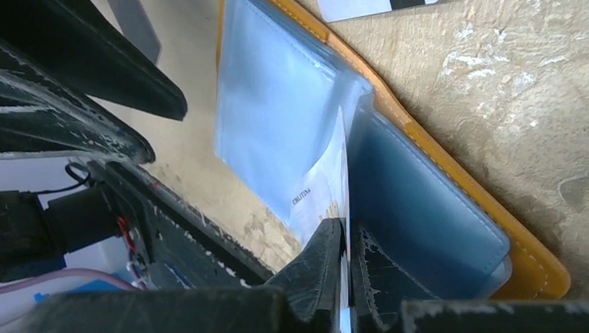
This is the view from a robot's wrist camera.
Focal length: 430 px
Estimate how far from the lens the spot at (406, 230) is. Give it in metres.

It's 0.127 metres away.

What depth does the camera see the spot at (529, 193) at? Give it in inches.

4.0 inches, roughly.

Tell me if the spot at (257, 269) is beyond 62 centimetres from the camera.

no

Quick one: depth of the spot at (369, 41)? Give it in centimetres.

Around 13.0 centimetres.

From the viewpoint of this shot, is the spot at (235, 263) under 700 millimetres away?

yes

